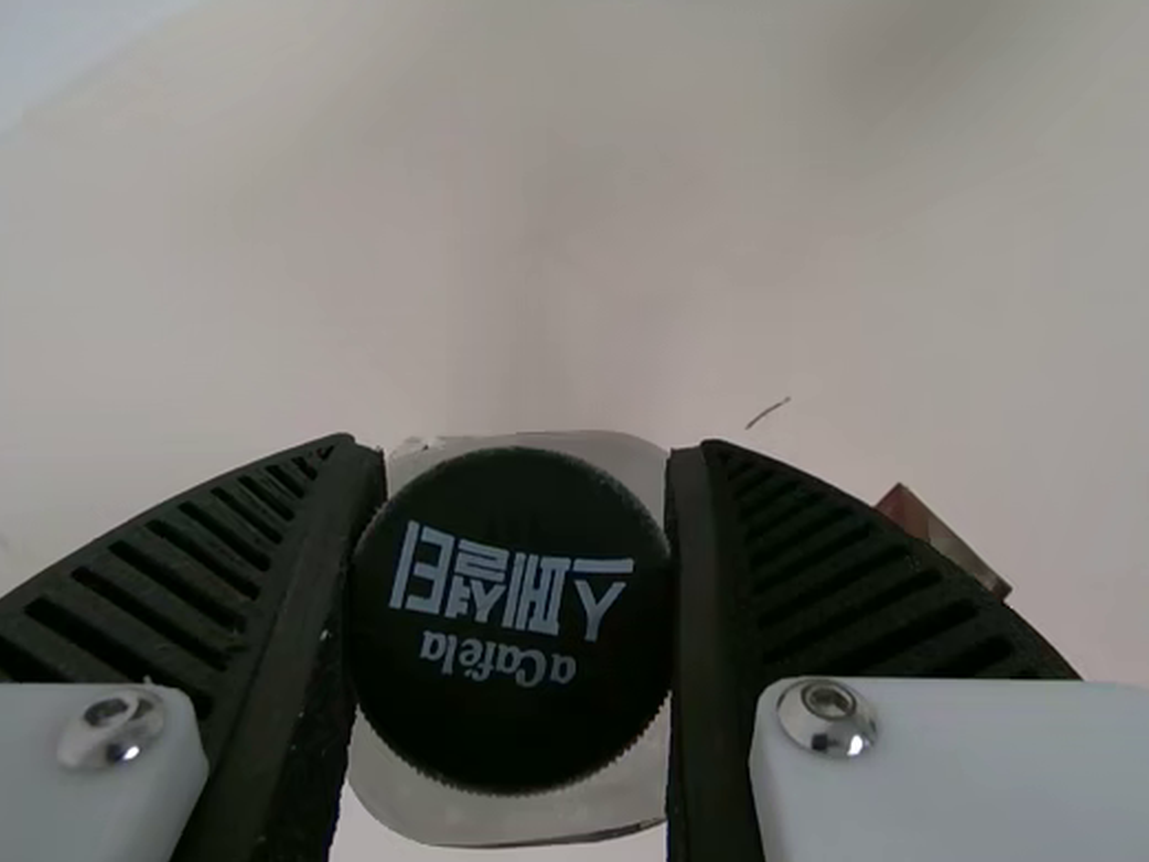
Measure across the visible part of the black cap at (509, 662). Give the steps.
Real span ≈ 3.9 cm
Edge pixels: (509, 448), (509, 792)
Apparent span = 792 − 448 = 344 px
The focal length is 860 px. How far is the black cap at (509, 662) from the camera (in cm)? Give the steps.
Distance = focal length × real span ÷ apparent span = 860 × 3.9 ÷ 344 = 9.8 cm
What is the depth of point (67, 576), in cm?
8.7
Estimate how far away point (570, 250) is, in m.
0.369
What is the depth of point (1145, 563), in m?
0.340
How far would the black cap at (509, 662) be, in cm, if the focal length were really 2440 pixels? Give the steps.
Distance = focal length × real span ÷ apparent span = 2440 × 3.9 ÷ 344 = 27.7 cm
